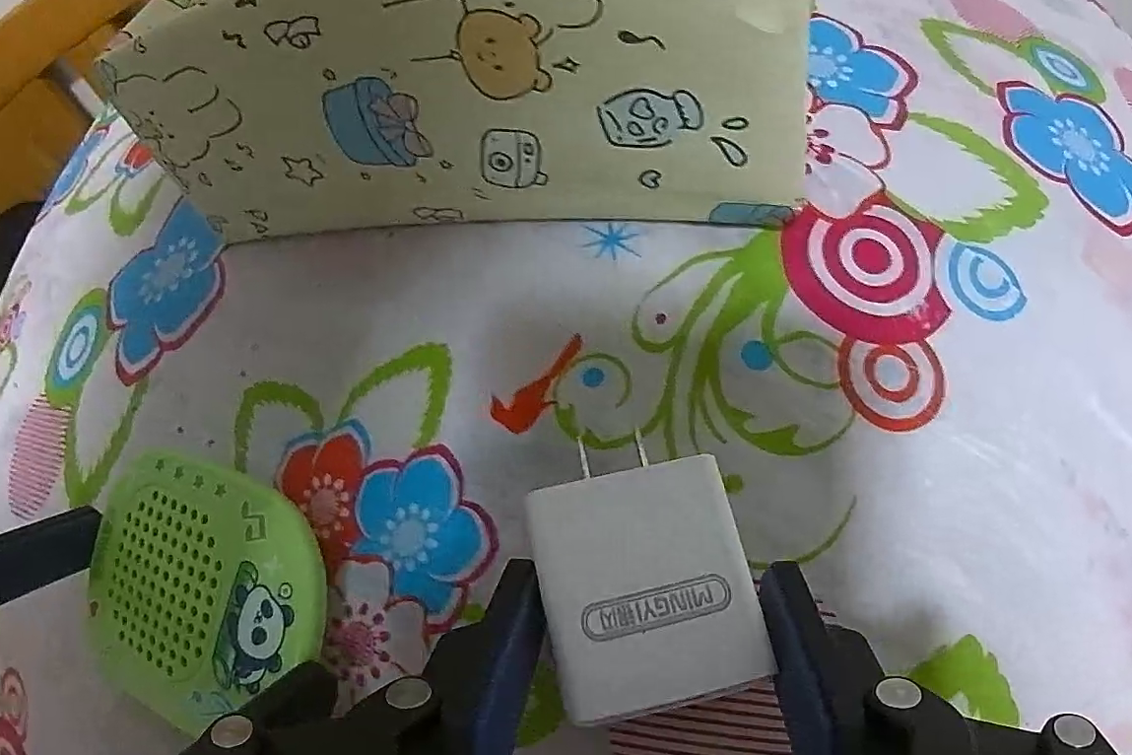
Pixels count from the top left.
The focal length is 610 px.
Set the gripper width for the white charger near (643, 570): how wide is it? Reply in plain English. The white charger near (643, 570) is approximately 1.5 inches in width.
